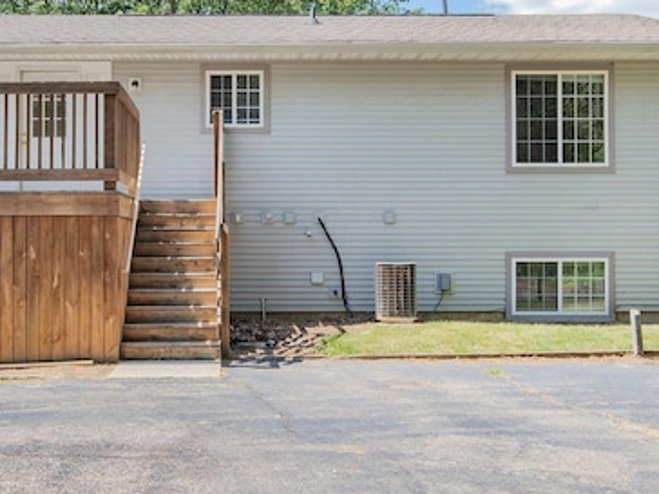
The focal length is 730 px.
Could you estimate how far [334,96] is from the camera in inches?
413

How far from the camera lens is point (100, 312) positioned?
23.2 ft

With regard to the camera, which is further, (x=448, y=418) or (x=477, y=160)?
(x=477, y=160)

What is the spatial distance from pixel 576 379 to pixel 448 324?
2939 millimetres

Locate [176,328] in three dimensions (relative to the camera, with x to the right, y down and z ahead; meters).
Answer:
(-1.58, 0.84, 7.45)

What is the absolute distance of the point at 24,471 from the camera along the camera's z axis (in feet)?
12.3

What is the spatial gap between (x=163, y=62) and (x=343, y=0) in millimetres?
13487

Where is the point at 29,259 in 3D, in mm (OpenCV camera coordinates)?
(-2969, 128, 6975)

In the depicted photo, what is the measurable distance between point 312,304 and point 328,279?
0.43 m

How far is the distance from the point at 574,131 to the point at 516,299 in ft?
8.32

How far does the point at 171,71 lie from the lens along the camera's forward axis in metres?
10.2

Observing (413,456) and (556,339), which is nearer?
(413,456)

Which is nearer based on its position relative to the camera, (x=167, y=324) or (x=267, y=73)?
(x=167, y=324)

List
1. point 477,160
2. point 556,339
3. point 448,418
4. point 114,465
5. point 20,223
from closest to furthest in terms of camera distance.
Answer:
point 114,465
point 448,418
point 20,223
point 556,339
point 477,160

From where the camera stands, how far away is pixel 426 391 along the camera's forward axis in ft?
20.5

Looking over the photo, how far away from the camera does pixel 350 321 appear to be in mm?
10152

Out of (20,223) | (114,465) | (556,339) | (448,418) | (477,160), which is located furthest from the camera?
(477,160)

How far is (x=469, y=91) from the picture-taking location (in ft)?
35.1

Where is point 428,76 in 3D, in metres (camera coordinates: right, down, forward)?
(1.39, -2.43, 10.66)

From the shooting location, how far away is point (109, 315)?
7.09 metres

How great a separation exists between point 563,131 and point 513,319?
2.79 m

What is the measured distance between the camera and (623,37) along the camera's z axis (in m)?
10.5

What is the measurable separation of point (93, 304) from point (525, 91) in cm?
696
